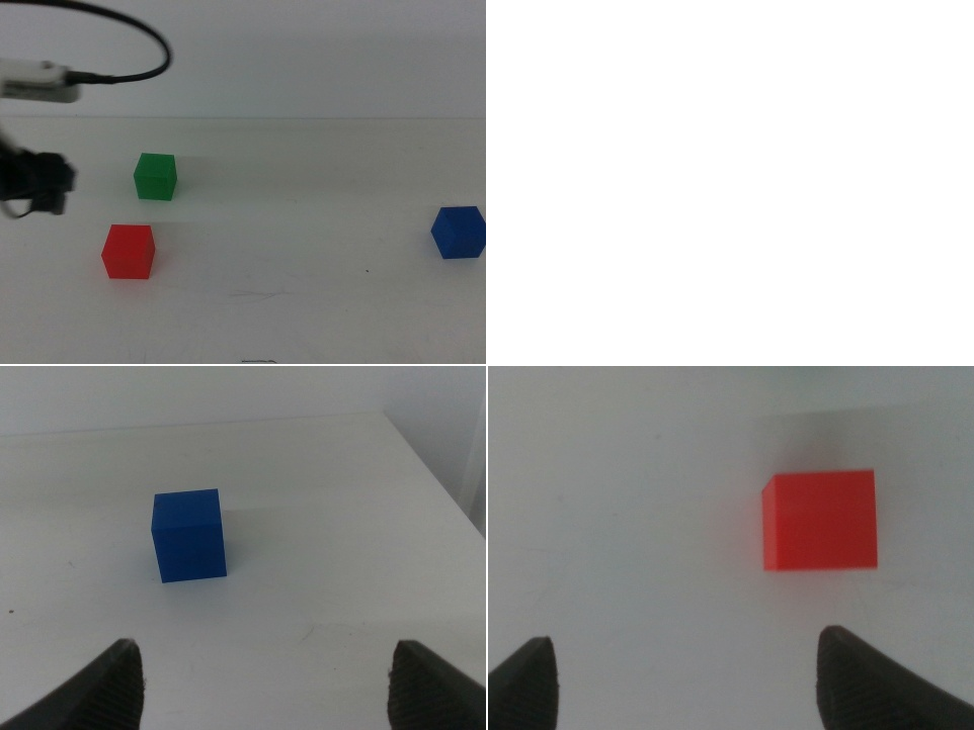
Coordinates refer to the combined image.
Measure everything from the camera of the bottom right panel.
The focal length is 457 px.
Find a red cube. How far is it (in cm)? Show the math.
Location: (820, 518)
Edges: (817, 472), (820, 570)
Size in the image = √((820 − 817)² + (570 − 472)²) = 98 px
Real size ≈ 4.7 cm
Distance from the camera = focal length × real size / size in the image = 457 × 4.7 / 98 = 21.9 cm
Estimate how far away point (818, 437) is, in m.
0.28
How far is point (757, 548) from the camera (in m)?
0.28
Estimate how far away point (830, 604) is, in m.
0.28
